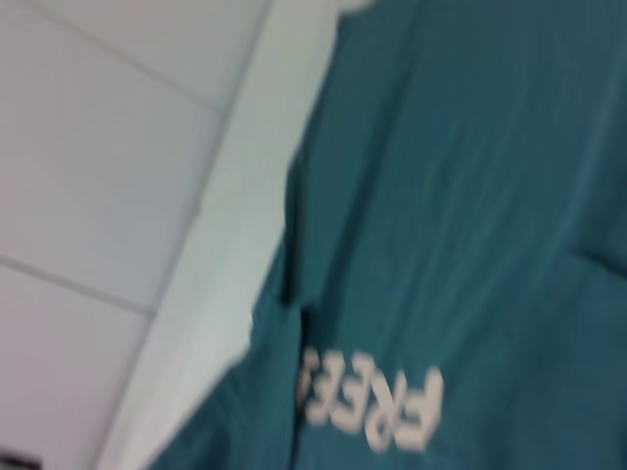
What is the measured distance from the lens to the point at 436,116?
495 millimetres

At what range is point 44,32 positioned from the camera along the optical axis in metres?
0.91

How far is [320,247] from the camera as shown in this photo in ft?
1.84

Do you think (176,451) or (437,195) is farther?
(176,451)

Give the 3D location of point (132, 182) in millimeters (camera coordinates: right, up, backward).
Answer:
(-296, 88, -948)

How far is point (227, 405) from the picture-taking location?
0.55m

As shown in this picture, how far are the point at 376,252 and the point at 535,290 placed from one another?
16.7 centimetres

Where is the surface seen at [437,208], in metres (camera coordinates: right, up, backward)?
(0.088, 0.022, -0.441)

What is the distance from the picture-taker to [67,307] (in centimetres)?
87.5

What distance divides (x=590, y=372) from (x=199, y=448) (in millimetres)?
389

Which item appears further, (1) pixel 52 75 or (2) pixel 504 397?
(1) pixel 52 75

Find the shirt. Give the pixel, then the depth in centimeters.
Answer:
(470, 196), 41.5 centimeters

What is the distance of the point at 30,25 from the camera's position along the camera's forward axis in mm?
895

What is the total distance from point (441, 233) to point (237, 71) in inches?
29.79

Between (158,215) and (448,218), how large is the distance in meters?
0.64

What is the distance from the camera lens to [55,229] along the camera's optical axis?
879mm

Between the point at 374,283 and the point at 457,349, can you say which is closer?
the point at 457,349

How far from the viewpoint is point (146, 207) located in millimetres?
956
